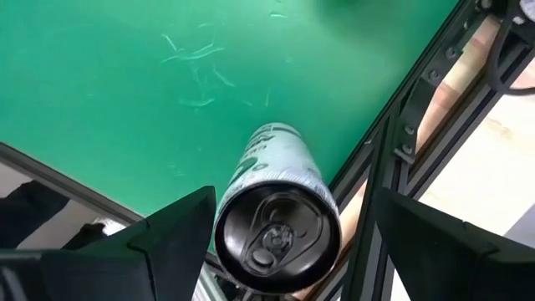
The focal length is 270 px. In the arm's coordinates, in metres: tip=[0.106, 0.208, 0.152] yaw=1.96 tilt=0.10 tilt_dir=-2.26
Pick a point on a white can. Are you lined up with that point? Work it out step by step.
White can: pixel (272, 208)
Where the gripper would land: (296, 196)
Error right in the image ~ -0.009 m
Error up in the image ~ 0.001 m
Image right, in the arm's axes = (cos(yaw), sin(yaw)) = (cos(1.96), sin(1.96)) = (-0.379, 0.925)
Image up, in the arm's axes = (-sin(yaw), cos(yaw)) = (-0.925, -0.379)
Move = error right * image right + error up * image up = -0.009 * (-0.379, 0.925) + 0.001 * (-0.925, -0.379) = (0.002, -0.009) m
Target = tip + move = (0.106, 0.208) + (0.002, -0.009) = (0.108, 0.199) m
Distance to move = sqrt(0.002**2 + (-0.009)**2) = 0.009 m
Lined up (within 0.02 m)? 0.009 < 0.02, so yes
